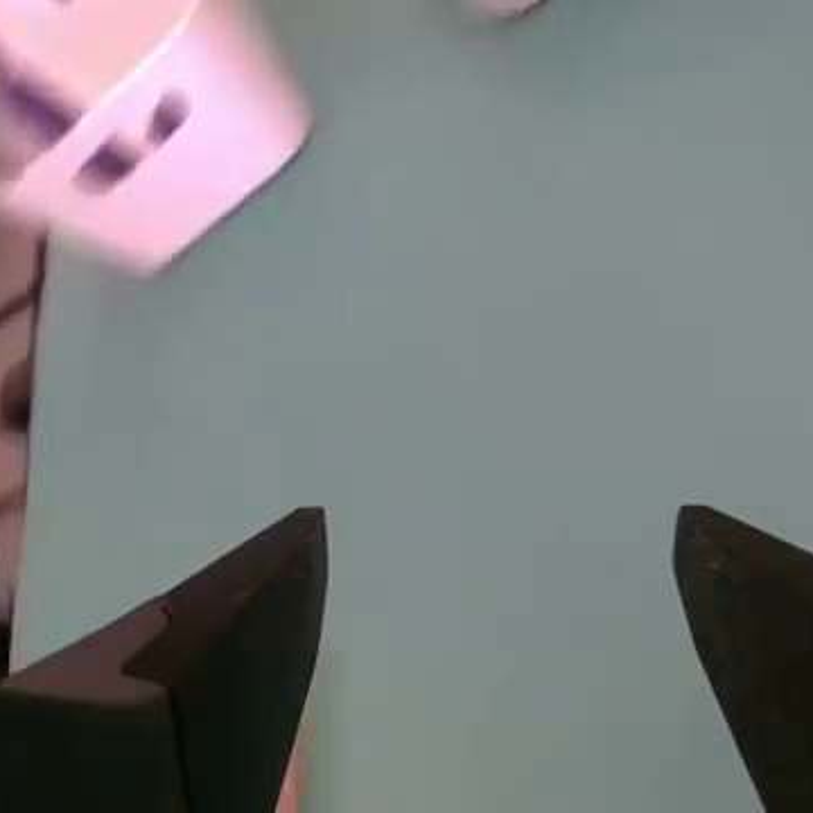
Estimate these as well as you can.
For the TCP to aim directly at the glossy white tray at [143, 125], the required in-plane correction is five inches left and two inches up.
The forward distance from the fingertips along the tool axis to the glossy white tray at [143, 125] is nine inches.
